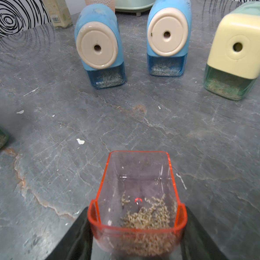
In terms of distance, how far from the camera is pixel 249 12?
0.136 meters

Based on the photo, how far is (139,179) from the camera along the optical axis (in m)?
0.135

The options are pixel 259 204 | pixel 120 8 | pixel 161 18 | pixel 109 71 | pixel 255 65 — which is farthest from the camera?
pixel 120 8

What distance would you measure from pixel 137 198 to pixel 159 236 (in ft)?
0.175

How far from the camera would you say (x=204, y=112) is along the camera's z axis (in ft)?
0.573

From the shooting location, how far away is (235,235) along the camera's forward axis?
0.339 ft

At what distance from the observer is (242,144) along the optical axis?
0.144 m

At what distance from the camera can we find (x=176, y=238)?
79 mm

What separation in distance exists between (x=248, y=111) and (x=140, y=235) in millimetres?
178

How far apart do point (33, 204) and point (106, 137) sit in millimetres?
89

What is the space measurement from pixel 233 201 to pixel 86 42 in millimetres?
209

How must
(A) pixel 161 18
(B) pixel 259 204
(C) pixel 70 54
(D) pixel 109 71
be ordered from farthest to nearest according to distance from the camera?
(C) pixel 70 54
(D) pixel 109 71
(A) pixel 161 18
(B) pixel 259 204

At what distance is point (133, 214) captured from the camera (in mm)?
117

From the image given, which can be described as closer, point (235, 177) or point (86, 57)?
point (235, 177)

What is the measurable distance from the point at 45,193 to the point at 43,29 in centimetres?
46.4

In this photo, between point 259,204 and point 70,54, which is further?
point 70,54

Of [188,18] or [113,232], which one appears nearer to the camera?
[113,232]

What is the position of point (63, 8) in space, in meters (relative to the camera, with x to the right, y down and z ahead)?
(-0.172, -0.296, 0.390)

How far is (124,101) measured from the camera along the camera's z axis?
20.5 cm

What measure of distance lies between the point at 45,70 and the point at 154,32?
22.0 centimetres

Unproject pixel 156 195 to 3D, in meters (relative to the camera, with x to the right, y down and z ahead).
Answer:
(0.023, 0.053, 0.125)

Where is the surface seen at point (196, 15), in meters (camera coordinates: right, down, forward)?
(0.167, -0.266, 0.360)

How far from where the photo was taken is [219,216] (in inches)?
4.39
